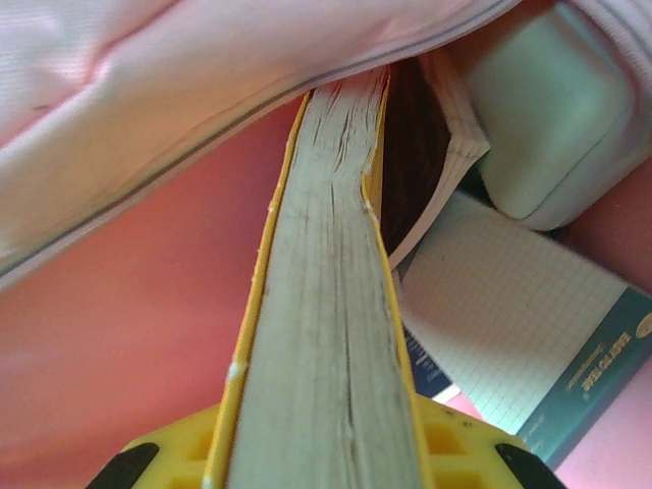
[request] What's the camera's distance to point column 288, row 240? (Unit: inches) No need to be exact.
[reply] The depth is 3 inches.
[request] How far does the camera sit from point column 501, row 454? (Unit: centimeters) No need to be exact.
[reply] That's 6 centimeters.
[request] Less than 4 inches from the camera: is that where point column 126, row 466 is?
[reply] Yep
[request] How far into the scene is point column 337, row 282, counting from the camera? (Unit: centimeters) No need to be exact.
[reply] About 7 centimeters.
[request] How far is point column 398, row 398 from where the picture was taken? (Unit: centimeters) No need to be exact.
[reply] About 6 centimeters from the camera.
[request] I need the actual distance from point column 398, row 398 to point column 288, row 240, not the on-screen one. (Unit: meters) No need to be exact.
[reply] Roughly 0.04 meters in a straight line.
